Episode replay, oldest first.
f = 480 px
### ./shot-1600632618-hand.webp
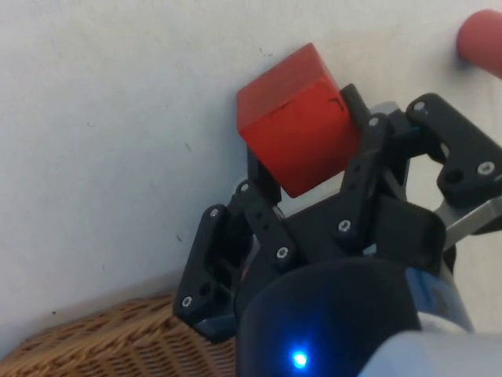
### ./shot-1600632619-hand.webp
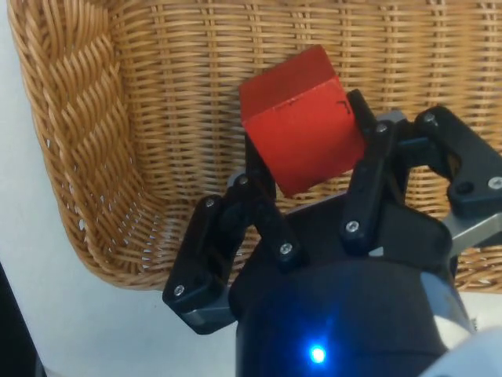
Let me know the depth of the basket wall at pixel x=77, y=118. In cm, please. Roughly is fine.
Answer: Looks like 25 centimeters.
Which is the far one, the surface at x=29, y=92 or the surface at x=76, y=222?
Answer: The surface at x=76, y=222 is deeper.
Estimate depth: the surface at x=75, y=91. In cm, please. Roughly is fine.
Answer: It's 25 centimeters away.
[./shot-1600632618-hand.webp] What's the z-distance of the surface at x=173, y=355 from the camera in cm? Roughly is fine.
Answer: The camera is 36 centimeters from the surface at x=173, y=355.
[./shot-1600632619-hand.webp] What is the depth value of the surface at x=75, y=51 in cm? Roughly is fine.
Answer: The surface at x=75, y=51 sits about 24 centimeters away.
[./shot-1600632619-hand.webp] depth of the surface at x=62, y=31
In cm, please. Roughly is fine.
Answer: About 23 centimeters from the camera.
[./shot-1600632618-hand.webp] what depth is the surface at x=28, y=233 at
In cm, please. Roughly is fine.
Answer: Roughly 31 centimeters from the viewpoint.
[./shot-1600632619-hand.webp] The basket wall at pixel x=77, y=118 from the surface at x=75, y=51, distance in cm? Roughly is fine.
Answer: The distance is about 3 centimeters.
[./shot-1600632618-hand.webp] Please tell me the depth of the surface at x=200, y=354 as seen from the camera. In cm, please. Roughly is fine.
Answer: 36 centimeters, roughly.
